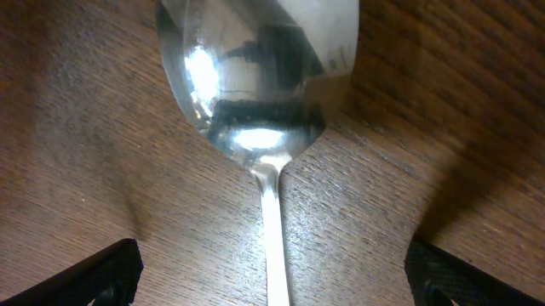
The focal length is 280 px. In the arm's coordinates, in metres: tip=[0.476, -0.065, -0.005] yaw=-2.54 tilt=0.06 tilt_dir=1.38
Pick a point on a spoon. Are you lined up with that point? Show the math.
Spoon: at (258, 53)
Where the gripper would land: (269, 245)
Offset right in the picture ≈ -0.002 m
Offset up in the picture ≈ 0.067 m
Picture right, in the arm's axes = (cos(yaw), sin(yaw)) = (cos(-2.54), sin(-2.54)) = (-0.824, -0.566)
Picture up, in the arm's axes = (-sin(yaw), cos(yaw)) = (0.566, -0.824)
Move = offset right * picture right + offset up * picture up = -0.002 * (-0.824, -0.566) + 0.067 * (0.566, -0.824) = (0.040, -0.054) m
Goal = tip + move = (0.476, -0.065) + (0.040, -0.054) = (0.516, -0.119) m
Length of the move = sqrt(0.040^2 + (-0.054)^2) = 0.067 m
Lined up (within 0.02 m)? 0.067 >= 0.02, so no
